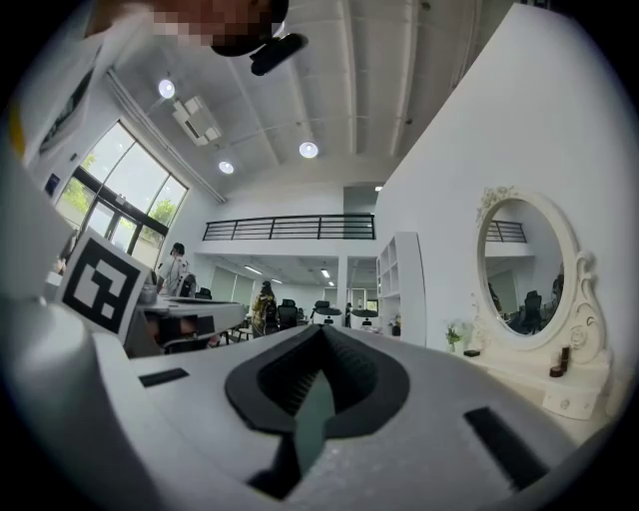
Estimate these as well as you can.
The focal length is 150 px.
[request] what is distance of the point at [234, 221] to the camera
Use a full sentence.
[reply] Seen from the camera, the point at [234, 221] lies at a depth of 193.0 inches.
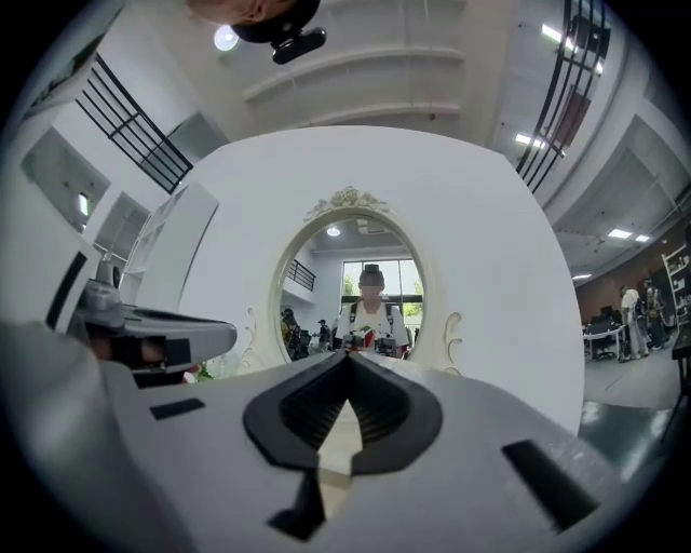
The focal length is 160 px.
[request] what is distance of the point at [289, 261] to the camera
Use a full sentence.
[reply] Seen from the camera, the point at [289, 261] lies at a depth of 22.3 inches.
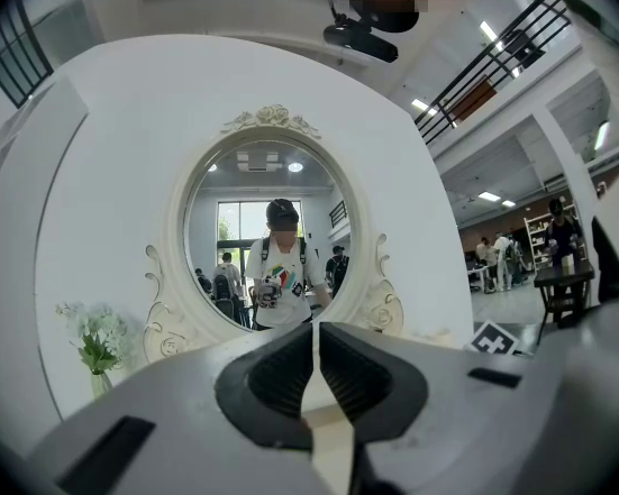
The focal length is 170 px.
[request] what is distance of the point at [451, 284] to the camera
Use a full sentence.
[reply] Seen from the camera, the point at [451, 284] lies at a depth of 22.6 inches.
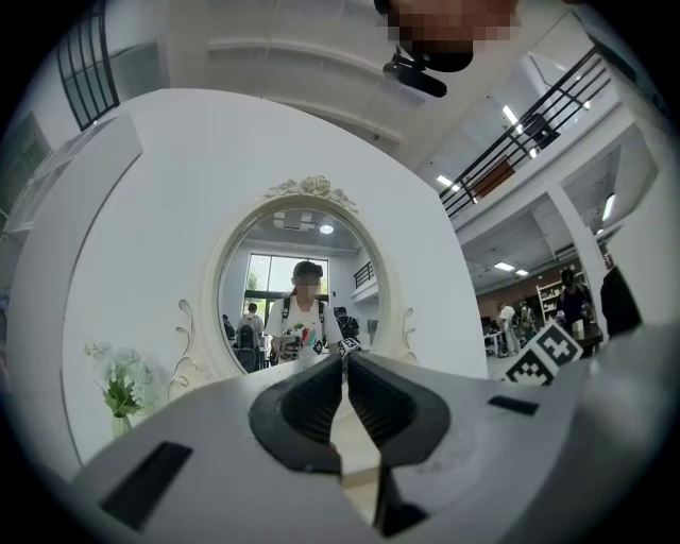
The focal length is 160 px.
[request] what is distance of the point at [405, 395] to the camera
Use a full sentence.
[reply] Seen from the camera, the point at [405, 395] lies at a depth of 2.1 inches.
